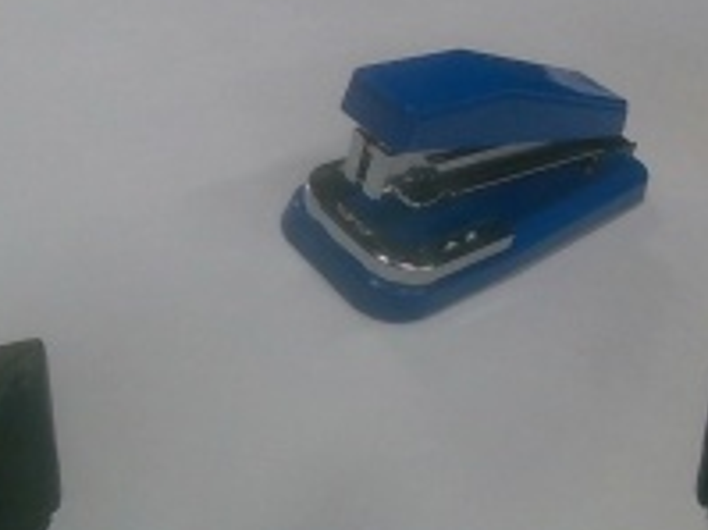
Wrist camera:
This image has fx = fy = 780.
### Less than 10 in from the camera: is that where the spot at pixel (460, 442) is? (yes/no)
Yes

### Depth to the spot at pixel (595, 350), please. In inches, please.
9.0 in

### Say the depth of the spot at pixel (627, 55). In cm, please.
39.0 cm

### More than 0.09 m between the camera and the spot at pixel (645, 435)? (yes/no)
Yes

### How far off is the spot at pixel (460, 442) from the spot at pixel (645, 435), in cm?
5.2 cm

